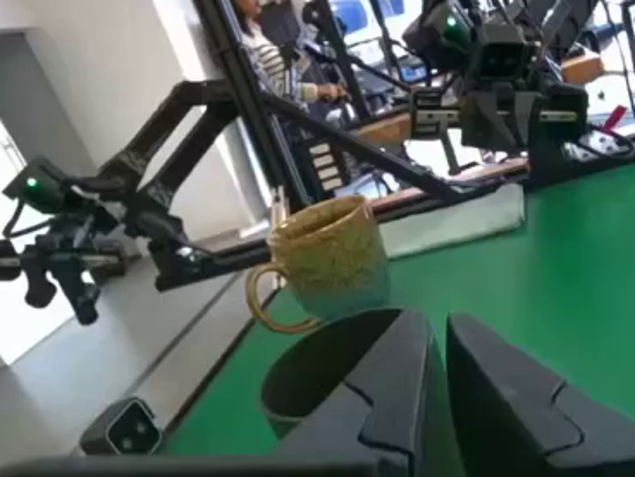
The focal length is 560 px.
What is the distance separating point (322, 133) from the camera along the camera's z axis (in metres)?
0.764

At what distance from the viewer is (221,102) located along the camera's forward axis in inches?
31.86

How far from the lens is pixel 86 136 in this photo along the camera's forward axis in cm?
416.4

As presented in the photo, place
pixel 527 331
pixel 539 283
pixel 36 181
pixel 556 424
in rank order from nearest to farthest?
1. pixel 556 424
2. pixel 527 331
3. pixel 539 283
4. pixel 36 181

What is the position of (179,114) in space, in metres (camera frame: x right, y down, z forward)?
(-0.190, -0.175, 0.826)

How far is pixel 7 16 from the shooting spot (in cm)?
395.4

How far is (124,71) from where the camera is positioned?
3.959 metres

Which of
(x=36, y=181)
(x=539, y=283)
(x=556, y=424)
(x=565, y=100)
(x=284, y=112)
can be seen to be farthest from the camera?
(x=36, y=181)

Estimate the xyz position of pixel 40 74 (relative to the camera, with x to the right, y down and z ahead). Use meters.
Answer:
(-1.875, -1.124, 4.143)

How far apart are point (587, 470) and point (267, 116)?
0.748 metres

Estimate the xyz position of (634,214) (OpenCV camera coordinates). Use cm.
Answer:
(33.3, -2.6, 54.7)

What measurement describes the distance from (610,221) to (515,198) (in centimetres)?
16.0

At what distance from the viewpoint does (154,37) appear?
3.835m

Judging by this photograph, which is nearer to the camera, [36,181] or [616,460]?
[616,460]

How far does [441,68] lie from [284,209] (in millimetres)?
305

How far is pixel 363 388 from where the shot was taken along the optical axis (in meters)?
0.071

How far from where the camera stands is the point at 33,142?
3958mm

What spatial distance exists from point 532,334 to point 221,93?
559 millimetres

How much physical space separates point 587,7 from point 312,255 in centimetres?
52.4

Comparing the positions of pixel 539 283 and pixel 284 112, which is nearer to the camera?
pixel 539 283

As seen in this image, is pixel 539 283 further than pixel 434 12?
No

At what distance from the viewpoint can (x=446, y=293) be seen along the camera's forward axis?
0.550 meters

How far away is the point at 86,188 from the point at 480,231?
57.9 cm
